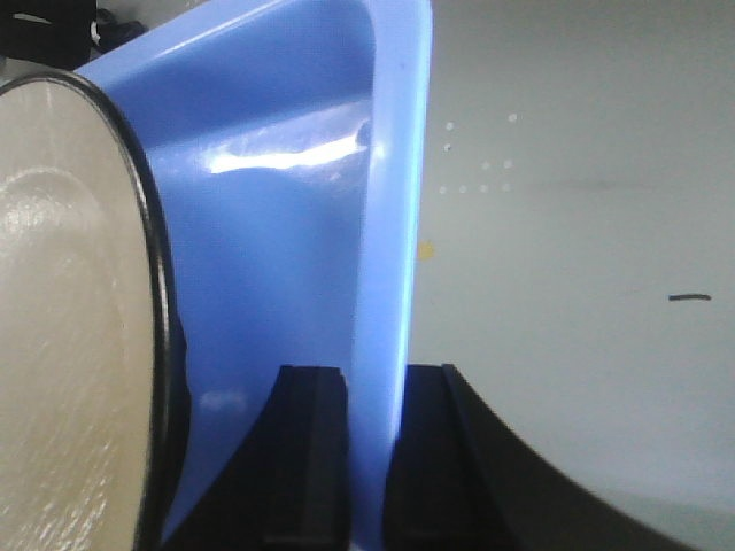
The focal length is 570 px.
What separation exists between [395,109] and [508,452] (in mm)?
70

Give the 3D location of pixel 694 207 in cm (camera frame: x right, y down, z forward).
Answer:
(58.8, -8.9, 103.0)

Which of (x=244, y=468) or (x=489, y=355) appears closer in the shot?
(x=244, y=468)

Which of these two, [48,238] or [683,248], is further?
[683,248]

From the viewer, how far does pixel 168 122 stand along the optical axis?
0.203 metres

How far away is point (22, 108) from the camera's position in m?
0.187

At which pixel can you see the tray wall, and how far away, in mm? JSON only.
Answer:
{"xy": [391, 171], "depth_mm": 115}

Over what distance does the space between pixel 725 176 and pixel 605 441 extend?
20.51 inches

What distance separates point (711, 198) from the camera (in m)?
1.016

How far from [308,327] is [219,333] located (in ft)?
0.105

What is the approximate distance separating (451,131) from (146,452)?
134.5 centimetres

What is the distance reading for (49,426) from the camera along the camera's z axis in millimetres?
171

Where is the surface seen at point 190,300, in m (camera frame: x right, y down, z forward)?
(-0.058, 0.014, 0.186)

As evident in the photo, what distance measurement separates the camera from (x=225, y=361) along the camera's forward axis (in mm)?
180

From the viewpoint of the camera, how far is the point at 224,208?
0.651 ft

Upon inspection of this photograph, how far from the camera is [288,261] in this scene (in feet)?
0.588

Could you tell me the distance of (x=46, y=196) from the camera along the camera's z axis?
0.188m

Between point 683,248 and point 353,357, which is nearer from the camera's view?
point 353,357
